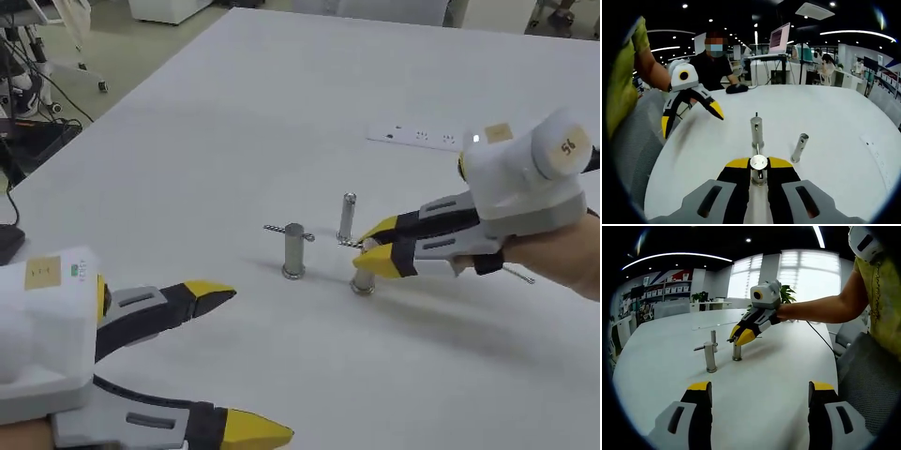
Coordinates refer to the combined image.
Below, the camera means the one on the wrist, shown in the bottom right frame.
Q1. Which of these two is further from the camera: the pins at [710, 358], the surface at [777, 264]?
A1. surface at [777, 264]

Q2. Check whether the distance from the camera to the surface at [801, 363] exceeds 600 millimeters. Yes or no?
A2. No.

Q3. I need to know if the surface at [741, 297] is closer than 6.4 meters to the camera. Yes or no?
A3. Yes.

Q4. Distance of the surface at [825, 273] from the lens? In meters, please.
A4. 1.570

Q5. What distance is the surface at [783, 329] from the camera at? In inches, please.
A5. 23.8

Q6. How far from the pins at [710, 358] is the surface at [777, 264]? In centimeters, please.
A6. 315.0

